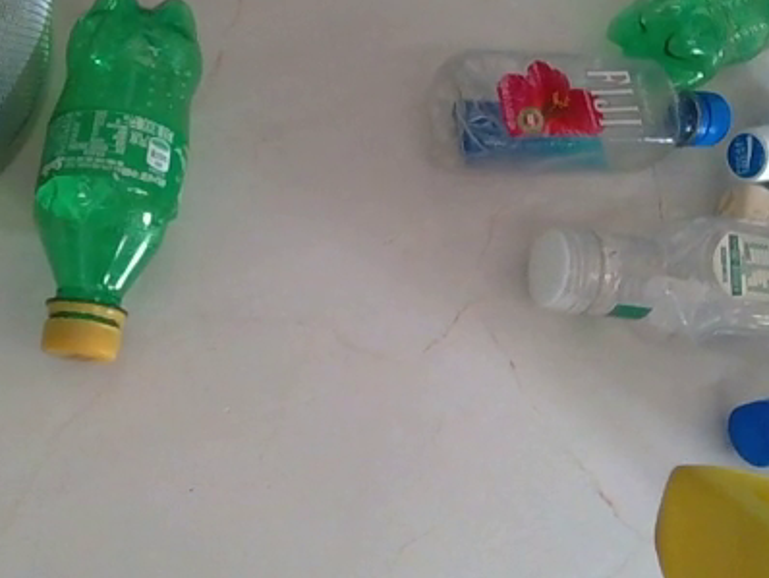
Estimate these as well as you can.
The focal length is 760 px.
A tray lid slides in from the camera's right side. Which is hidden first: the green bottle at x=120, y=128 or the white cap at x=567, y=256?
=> The white cap.
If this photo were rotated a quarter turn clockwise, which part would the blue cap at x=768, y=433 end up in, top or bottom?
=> Bottom.
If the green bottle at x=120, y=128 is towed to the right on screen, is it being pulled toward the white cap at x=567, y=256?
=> Yes.
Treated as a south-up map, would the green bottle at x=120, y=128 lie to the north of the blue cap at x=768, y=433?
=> No.
